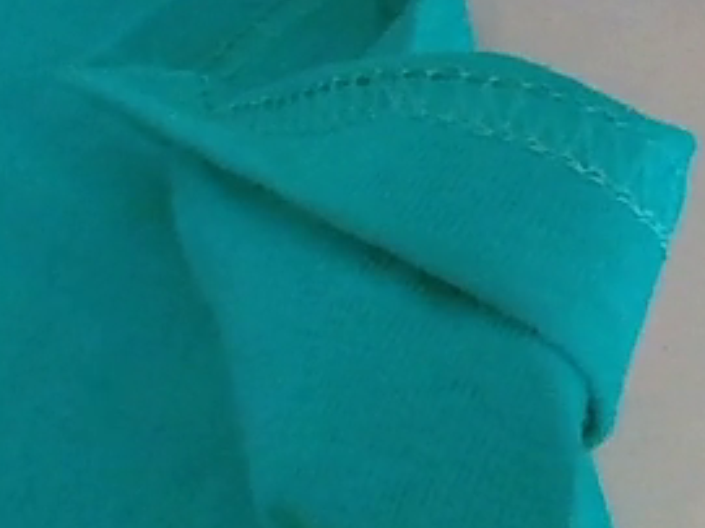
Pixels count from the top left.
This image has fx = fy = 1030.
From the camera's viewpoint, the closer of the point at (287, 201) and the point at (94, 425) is the point at (287, 201).
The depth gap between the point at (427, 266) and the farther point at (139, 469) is 0.050 m.
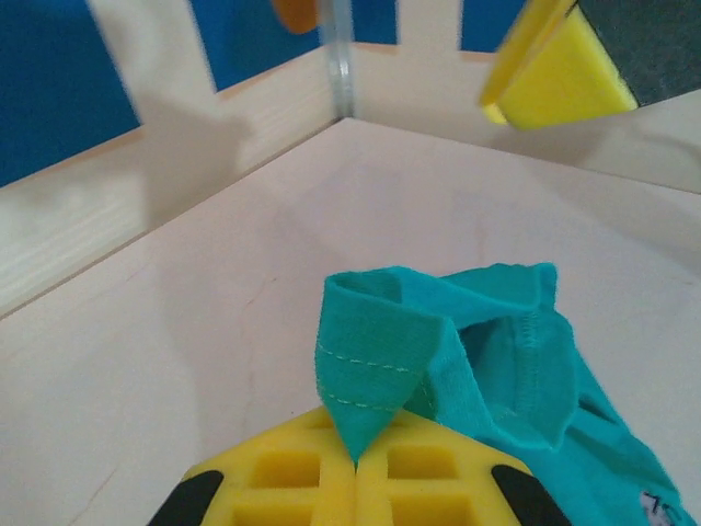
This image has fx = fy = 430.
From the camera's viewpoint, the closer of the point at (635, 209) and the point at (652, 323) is the point at (652, 323).
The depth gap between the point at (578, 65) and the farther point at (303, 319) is 0.314 m.
